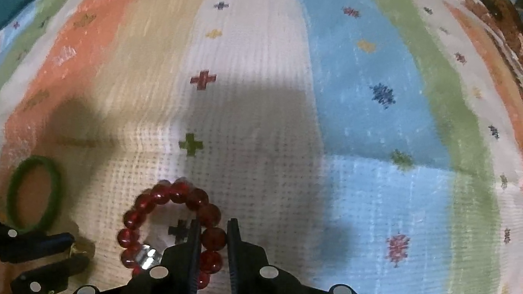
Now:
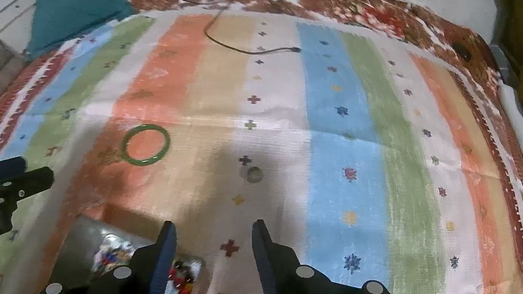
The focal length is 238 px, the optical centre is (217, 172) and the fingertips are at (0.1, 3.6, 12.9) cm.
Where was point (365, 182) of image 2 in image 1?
[420, 259]
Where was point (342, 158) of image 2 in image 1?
[388, 215]
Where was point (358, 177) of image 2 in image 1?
[411, 250]
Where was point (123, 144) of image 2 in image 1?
[12, 193]
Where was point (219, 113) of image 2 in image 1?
[135, 120]
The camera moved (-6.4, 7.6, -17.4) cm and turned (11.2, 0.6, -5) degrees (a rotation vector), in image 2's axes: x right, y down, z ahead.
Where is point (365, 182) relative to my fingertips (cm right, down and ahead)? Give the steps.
In image 1: (420, 259)
Lens distortion: too large to triangulate
Depth by eye ≈ 26.8 cm
Right of the camera ≈ 19.3 cm
Down from the camera ≈ 1.3 cm
From the fingertips = (right, down, depth) - fingertips = (19.3, 1.3, 26.8) - (0.1, 3.6, 12.9) = (19.2, -2.3, 13.9) cm
Between the fingers? no
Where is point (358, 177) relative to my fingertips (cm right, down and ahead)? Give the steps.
In image 1: (411, 250)
Lens distortion: too large to triangulate
Depth by eye ≈ 27.2 cm
Right of the camera ≈ 18.4 cm
Down from the camera ≈ 0.7 cm
From the fingertips = (right, down, depth) - fingertips = (18.4, 0.7, 27.2) - (0.1, 3.6, 12.9) = (18.3, -2.9, 14.3) cm
Between the fingers? no
